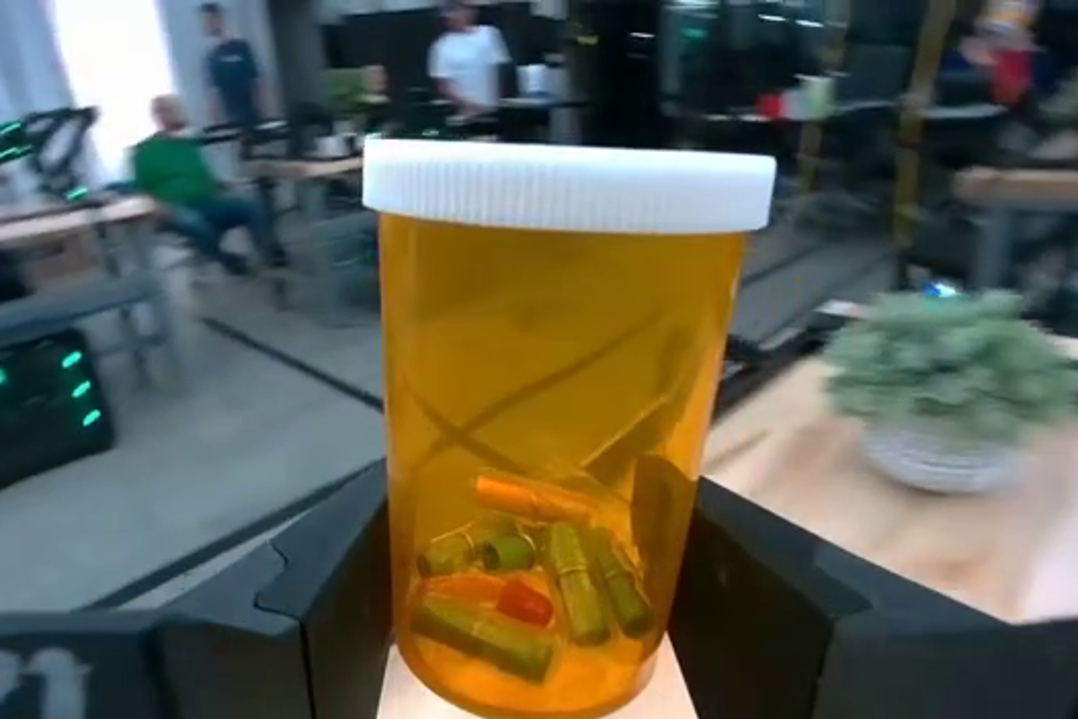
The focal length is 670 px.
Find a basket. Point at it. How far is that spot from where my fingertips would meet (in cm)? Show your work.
Where the fingertips would meet: at (529, 491), depth ≈ 11.0 cm
Basket: at (929, 461), depth ≈ 47.0 cm
Forward = object depth - fingertip depth = 47.0 - 11.0 = 36.0 cm
Right of the fingertips ≈ 32.0 cm
Down from the fingertips ≈ 4.3 cm
Distance = √(forward² + right² + down²) = √(36.0² + 32.0² + 4.3²) = 48.4 cm
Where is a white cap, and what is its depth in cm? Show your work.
Pixel: (496, 185)
Opposite edges: (364, 180), (772, 197)
Size in the image = √((772 - 364)² + (197 - 180)²) = 408 px
True size ≈ 4.6 cm
Depth = focal length · true size / size in the image = 670 · 4.6 / 408 = 7.6 cm
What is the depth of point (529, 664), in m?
0.086
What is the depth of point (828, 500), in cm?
49.4
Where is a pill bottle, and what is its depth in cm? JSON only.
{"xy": [560, 246], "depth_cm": 7.0}
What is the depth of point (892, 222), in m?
3.549
